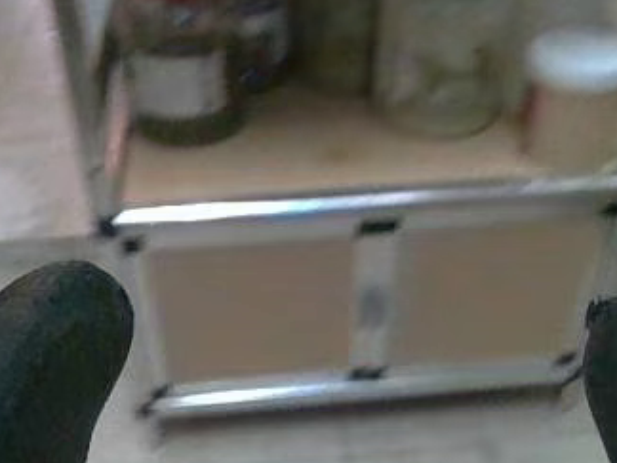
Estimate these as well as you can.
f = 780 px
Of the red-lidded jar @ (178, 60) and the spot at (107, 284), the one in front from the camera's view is the spot at (107, 284).
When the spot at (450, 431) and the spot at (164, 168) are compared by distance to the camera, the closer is the spot at (164, 168).
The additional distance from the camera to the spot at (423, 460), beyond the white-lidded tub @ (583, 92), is 17.4 centimeters.
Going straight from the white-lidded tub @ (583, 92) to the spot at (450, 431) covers 46.3 centimeters.
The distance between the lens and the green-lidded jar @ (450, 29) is 84.1 centimeters.
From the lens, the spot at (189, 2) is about 82.4 centimeters away.
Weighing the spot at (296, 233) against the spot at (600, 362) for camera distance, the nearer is the spot at (600, 362).
